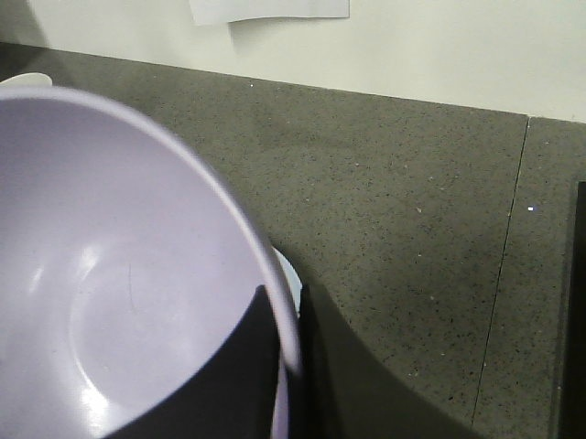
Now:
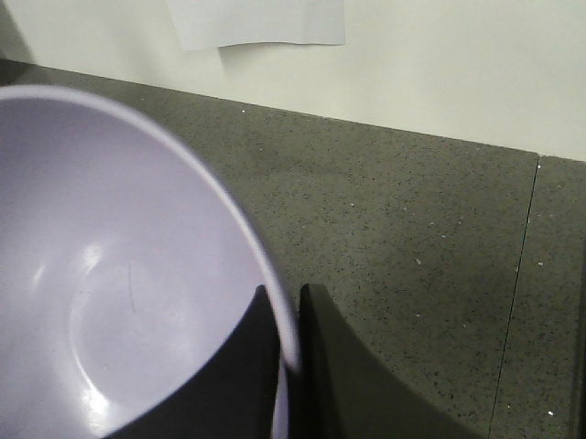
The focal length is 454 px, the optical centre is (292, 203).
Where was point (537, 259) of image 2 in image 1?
[527, 205]
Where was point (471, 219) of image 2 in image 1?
[466, 173]
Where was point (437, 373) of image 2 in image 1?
[437, 302]
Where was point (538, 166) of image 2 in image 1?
[528, 126]
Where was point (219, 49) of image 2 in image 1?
[229, 25]
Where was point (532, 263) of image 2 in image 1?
[523, 209]
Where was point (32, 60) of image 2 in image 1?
[45, 44]
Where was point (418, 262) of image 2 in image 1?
[419, 210]
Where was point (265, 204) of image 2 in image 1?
[276, 166]
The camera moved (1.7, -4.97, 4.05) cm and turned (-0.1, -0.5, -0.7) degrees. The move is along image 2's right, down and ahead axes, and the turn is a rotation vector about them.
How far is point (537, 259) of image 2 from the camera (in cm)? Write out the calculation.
Same point in image 1: (527, 205)
Lens distortion: small
Without the rotation = (527, 205) rotated by (0.1, 0.5, 0.7) degrees = (532, 207)
Parallax in y = 207 − 259 = -52 px
Pixels from centre = 207 − 203 = 4 px
Depth = (focal length × move down − pixels from centre × move ahead) / parallax = (454 × (-4.97) − 4 × 4.05) / (-52) = (-2256.38 − 16.2) / (-52) = -2272.58 / (-52) = 43.7 cm
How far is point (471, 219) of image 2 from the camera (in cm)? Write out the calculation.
Same point in image 1: (466, 173)
Lens distortion: small
Without the rotation = (466, 173) rotated by (0.1, 0.5, 0.7) degrees = (471, 174)
Parallax in y = 174 − 219 = -45 px
Pixels from centre = 174 − 203 = -29 px
Depth = (focal length × move down − pixels from centre × move ahead) / parallax = (454 × (-4.97) − (-29) × 4.05) / (-45) = (-2256.38 − (-117.45)) / (-45) = -2138.93 / (-45) = 47.5 cm
